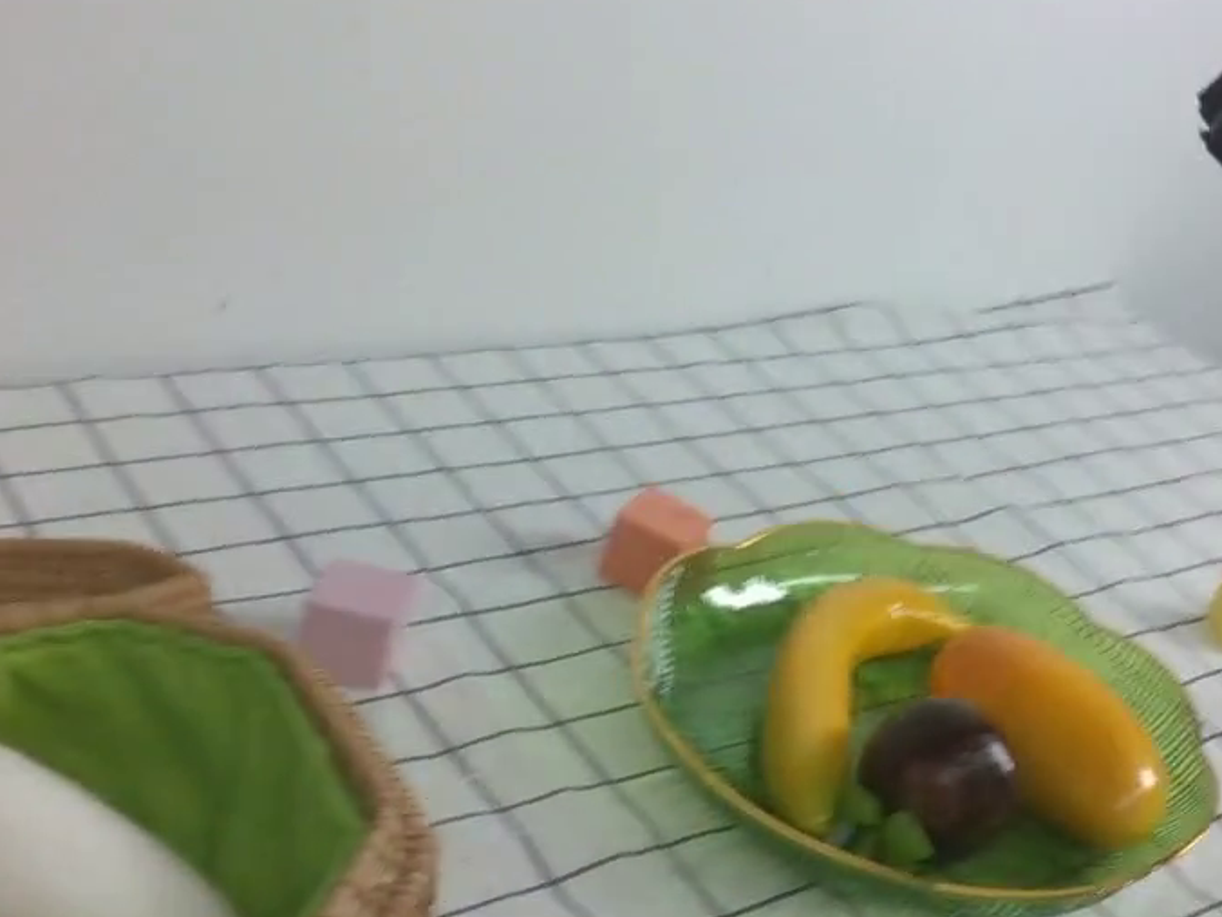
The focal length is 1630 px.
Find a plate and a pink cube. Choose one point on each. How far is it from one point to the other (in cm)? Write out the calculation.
Plate: pixel (723, 599), depth ≈ 71.7 cm
Pink cube: pixel (362, 595), depth ≈ 64.5 cm
Difference in the image plane ≈ 14.0 cm
Depth difference = 71.7 − 64.5 = 7.2 cm
Distance = √(difference in the image plane² + depth difference²) = √(14.0² + 7.2²) = 15.7 cm
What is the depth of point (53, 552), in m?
0.62
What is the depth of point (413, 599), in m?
0.66
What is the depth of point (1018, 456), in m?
0.97
